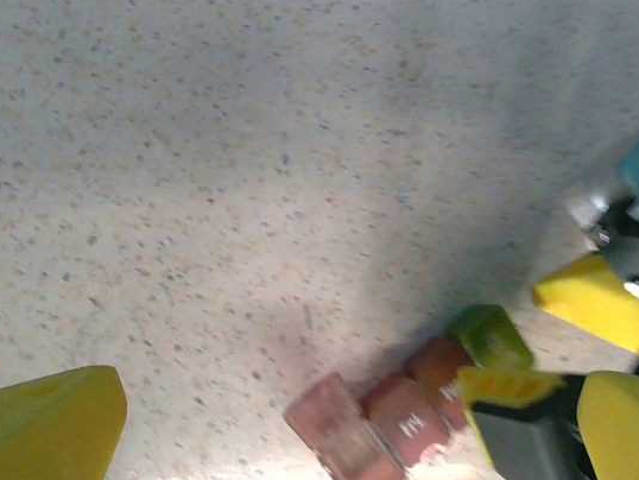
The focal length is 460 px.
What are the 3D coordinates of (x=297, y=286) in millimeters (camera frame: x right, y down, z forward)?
(-11, 23, 230)

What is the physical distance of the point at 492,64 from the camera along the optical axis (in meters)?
0.259

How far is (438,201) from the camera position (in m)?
0.248

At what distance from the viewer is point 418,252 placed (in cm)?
24.5

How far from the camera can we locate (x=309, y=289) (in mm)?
231

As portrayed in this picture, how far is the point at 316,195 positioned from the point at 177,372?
106 millimetres

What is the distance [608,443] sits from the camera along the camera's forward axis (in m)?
0.080

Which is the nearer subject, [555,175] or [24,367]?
[24,367]

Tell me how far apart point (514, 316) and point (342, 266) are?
10.5 cm

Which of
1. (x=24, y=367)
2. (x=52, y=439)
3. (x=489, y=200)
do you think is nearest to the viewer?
(x=52, y=439)

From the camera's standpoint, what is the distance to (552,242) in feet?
0.867

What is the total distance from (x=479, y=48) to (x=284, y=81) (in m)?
0.117

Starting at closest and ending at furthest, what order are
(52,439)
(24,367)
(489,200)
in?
(52,439) < (24,367) < (489,200)

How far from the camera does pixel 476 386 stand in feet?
0.630

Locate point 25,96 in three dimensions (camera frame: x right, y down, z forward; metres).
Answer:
(-0.128, -0.063, 0.205)

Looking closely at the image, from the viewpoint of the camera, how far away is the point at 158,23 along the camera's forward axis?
218 millimetres

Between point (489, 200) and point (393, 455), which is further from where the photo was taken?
point (489, 200)

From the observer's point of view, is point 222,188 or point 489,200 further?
point 489,200

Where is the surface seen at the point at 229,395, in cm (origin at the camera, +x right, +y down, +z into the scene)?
(-4.2, 7.2, 22.1)

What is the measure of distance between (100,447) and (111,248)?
0.452ft

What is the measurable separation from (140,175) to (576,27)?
26.9cm

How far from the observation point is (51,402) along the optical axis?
0.077m

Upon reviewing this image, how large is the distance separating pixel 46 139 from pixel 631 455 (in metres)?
0.230
